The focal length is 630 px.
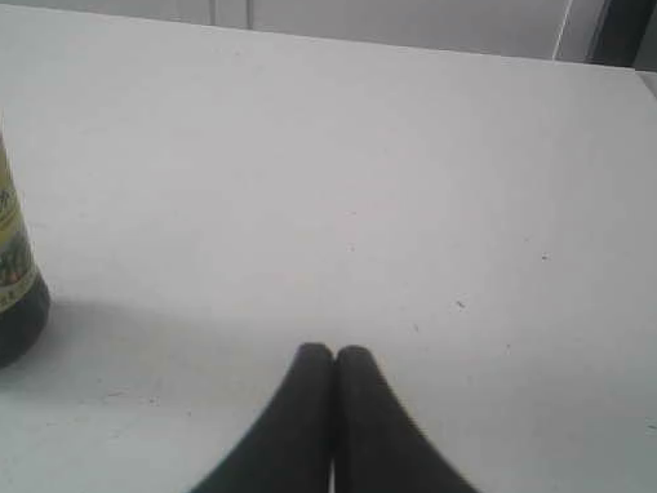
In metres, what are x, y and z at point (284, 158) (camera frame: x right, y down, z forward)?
(-0.034, -0.069, 0.492)

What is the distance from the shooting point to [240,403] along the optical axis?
31.2 centimetres

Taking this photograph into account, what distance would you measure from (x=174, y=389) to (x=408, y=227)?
19.3cm

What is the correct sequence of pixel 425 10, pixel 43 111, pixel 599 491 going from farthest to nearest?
pixel 425 10 → pixel 43 111 → pixel 599 491

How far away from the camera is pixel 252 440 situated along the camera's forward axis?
8.2 centimetres

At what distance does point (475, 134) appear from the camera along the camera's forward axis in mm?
542

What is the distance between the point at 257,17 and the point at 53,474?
0.815m

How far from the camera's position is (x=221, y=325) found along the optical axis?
0.351 m

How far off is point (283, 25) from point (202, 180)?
1.911 ft

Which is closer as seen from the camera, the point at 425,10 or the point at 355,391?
the point at 355,391

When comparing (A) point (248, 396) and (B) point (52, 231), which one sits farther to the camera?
(B) point (52, 231)

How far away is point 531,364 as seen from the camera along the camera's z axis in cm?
34.4

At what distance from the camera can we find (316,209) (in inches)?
17.36

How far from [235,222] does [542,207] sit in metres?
0.222

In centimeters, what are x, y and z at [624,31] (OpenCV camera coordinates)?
(43.1, -31.4, 92.3)

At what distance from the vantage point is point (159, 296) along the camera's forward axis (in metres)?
0.365

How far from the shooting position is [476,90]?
612 mm

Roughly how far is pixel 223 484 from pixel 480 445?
0.253 m

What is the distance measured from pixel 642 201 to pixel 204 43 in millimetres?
444

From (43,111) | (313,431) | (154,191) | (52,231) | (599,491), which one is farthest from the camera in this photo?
(43,111)

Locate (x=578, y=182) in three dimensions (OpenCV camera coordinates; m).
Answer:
(0.195, -0.050, 0.494)

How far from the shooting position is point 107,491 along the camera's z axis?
27.4cm
